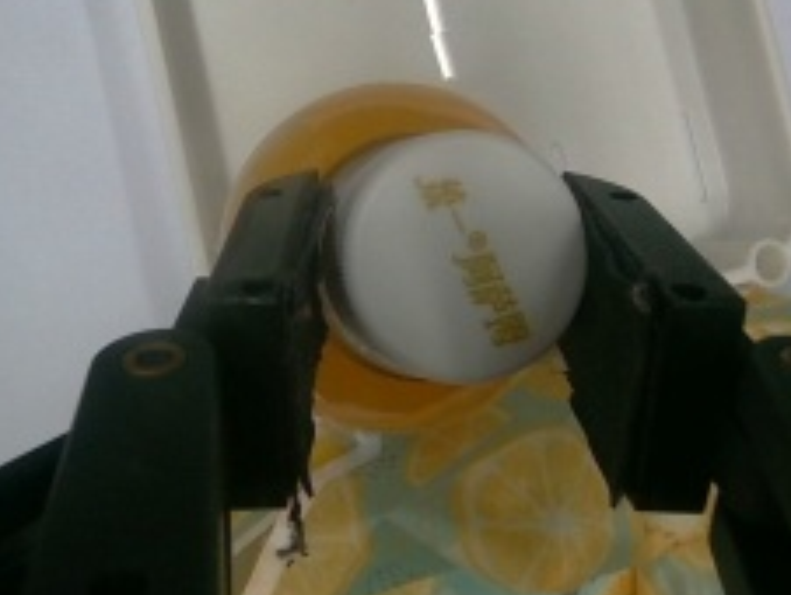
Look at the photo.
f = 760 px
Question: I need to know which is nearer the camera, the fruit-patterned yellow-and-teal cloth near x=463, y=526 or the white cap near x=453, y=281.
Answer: Should be the white cap.

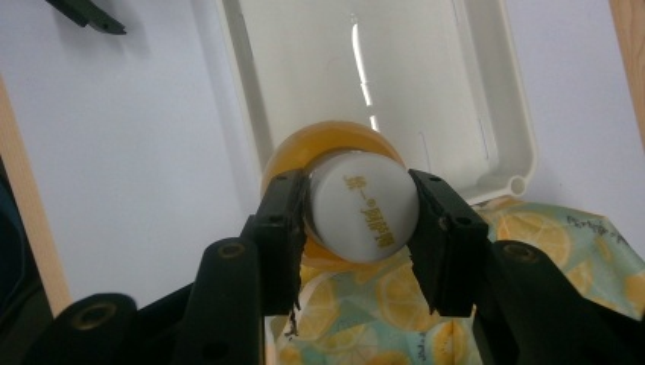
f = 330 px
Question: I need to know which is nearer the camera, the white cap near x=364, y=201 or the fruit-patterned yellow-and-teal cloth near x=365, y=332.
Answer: Should be the white cap.

